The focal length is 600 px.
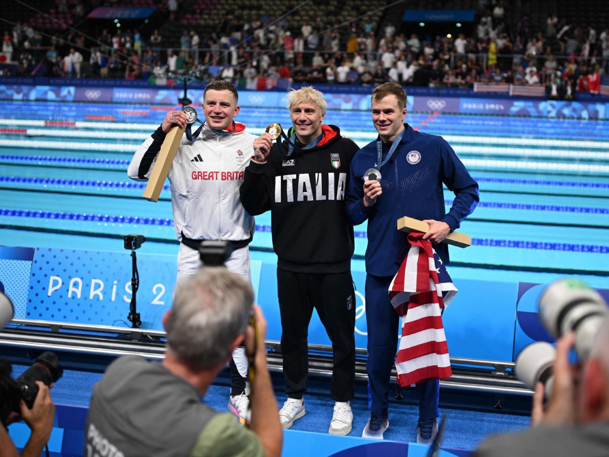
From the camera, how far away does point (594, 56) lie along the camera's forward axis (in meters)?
18.2

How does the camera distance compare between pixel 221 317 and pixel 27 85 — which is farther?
pixel 27 85

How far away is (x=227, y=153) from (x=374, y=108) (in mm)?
866

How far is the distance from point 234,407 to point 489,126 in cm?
1214

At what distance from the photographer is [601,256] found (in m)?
6.59

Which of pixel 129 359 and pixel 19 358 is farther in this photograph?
pixel 19 358

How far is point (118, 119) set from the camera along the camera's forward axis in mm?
14377

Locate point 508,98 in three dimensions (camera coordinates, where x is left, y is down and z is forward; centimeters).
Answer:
(-550, -350, 1634)

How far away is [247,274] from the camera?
11.1ft

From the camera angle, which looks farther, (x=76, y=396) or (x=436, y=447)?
(x=76, y=396)

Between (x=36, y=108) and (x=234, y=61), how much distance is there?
20.6 feet

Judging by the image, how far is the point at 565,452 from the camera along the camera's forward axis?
0.90 m

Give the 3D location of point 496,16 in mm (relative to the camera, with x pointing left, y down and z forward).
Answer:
(-6643, -7351, 20942)

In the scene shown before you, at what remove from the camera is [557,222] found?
7.60 m

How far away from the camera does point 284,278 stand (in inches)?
130

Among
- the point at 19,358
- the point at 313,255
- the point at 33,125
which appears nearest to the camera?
the point at 313,255

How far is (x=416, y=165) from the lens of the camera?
10.4 ft

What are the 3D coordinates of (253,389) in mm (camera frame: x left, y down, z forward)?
(135, 426, 1583)

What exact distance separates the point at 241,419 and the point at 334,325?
74cm

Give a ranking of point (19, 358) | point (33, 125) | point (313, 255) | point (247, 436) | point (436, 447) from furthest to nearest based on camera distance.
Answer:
1. point (33, 125)
2. point (19, 358)
3. point (313, 255)
4. point (436, 447)
5. point (247, 436)

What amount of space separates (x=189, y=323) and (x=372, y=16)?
2278 cm

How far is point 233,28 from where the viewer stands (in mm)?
22621

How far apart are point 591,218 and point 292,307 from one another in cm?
585
